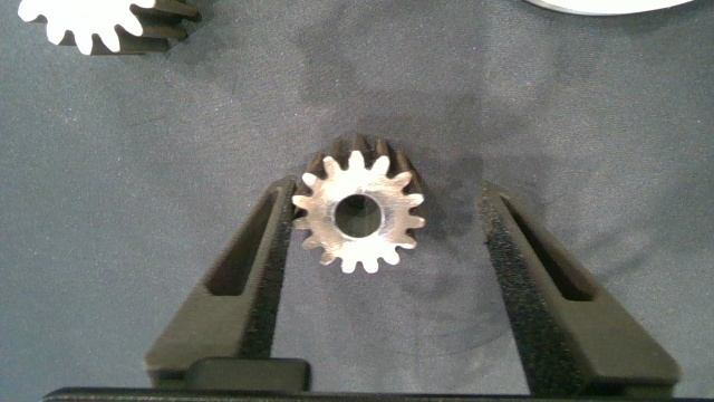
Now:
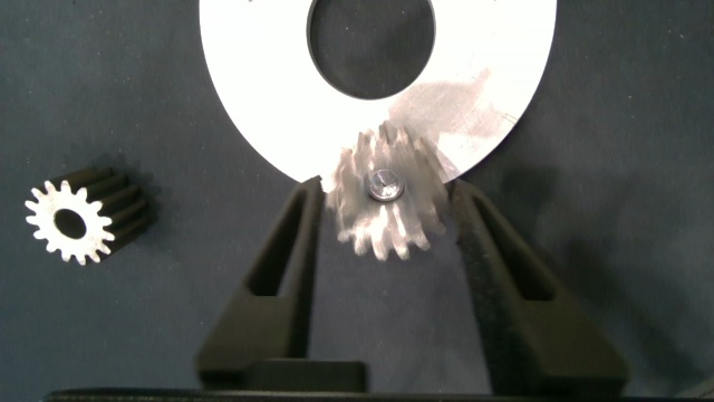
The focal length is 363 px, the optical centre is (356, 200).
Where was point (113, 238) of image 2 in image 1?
[152, 3]
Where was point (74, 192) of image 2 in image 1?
out of view
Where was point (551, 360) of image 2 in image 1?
on the gripper
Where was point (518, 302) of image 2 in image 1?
on the gripper
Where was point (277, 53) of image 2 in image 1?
out of view
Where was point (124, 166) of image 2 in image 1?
out of view
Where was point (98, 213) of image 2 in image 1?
out of view
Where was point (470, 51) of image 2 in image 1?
out of view
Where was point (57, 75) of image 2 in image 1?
out of view
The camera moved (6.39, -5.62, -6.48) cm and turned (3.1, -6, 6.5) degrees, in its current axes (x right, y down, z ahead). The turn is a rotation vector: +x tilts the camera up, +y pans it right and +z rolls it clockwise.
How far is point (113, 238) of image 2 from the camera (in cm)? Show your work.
Same point in image 1: (152, 3)
Lens distortion: small
Corrected for the turn = (152, 3) rotated by (-3.1, 6, -6.5) degrees = (186, 57)
Shift in y = 57 - 238 = -181 px
Pixels from centre = 57 - 200 = -143 px
Depth = (focal length · move down - pixels from centre · move ahead) / shift = (363 · (-5.62) - (-143) · (-6.48)) / (-181) = (-2040.06 - 926.64) / (-181) = -2966.7 / (-181) = 16.4 cm
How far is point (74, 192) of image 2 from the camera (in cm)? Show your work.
Same point in image 1: out of view, so can't triangulate
Depth by eye ≈ 15.7 cm
